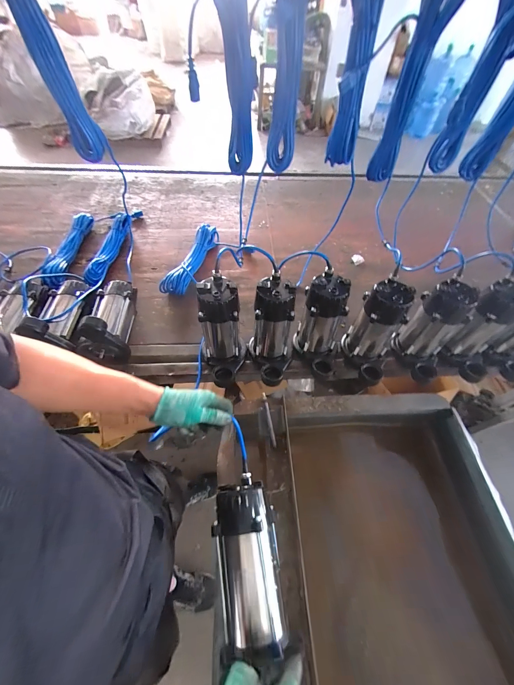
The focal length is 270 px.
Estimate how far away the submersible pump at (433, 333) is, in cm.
66.5
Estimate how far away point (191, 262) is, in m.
0.915
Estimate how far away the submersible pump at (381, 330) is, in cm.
66.7
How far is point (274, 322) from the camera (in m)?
0.599
